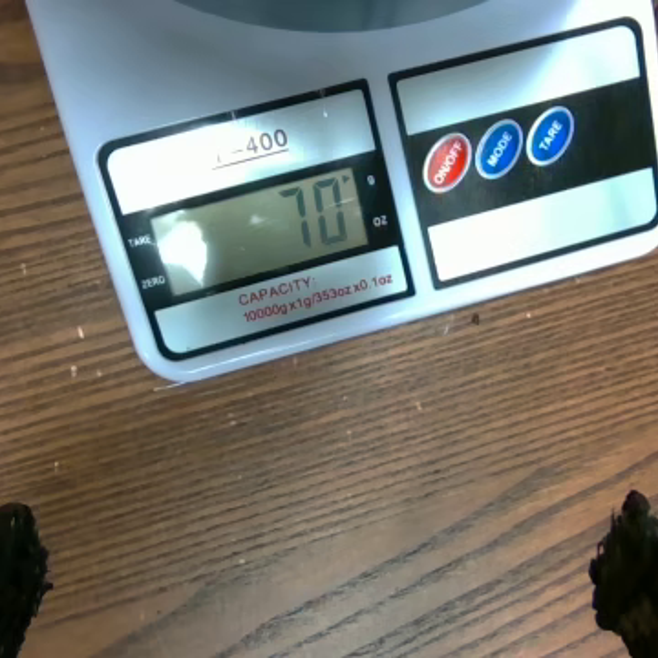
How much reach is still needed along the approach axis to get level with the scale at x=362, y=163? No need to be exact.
0.08 m
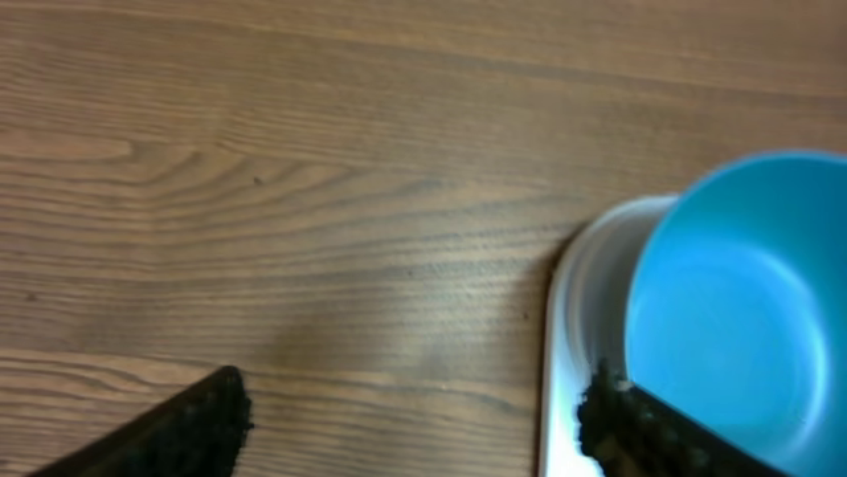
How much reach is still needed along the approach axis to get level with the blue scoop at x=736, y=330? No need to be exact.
0.11 m
